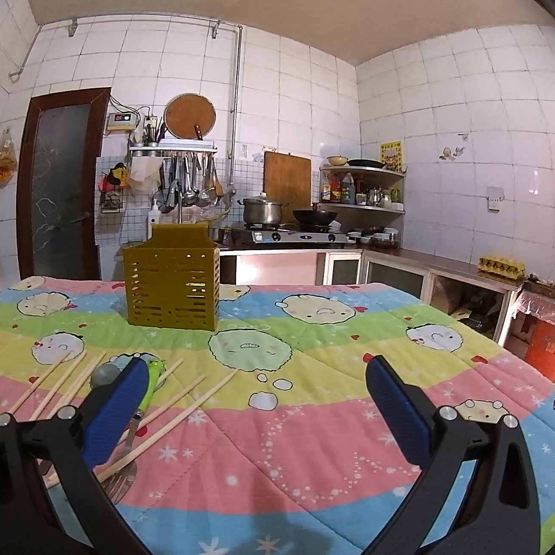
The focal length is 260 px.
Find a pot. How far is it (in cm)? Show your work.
Location: (260, 211)
Edges: (261, 224), (263, 194)
Span in the image = sqrt((263 - 261)^2 + (224 - 194)^2) = 30 px
Actual span: about 18.3 cm
Distance = focal length * actual span / span in the image = 260 * 18.3 / 30 = 158.6 cm
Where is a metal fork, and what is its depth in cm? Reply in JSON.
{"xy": [116, 484], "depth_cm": 12.6}
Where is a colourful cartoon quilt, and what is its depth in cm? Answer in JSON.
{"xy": [291, 461], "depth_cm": 16.8}
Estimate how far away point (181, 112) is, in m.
1.501
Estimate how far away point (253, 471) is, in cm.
16.0
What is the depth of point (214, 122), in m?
1.623
